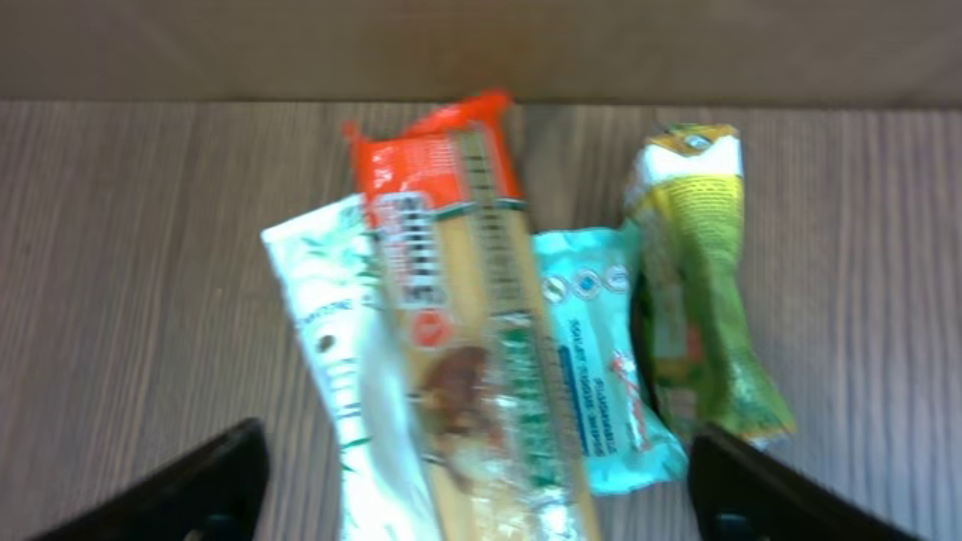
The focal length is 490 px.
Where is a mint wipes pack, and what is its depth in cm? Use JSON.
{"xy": [633, 451], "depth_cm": 23.0}
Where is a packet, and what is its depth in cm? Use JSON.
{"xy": [713, 383], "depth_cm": 19.1}
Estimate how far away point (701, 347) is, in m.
0.196
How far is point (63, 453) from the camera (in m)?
0.279
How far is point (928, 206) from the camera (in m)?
0.239
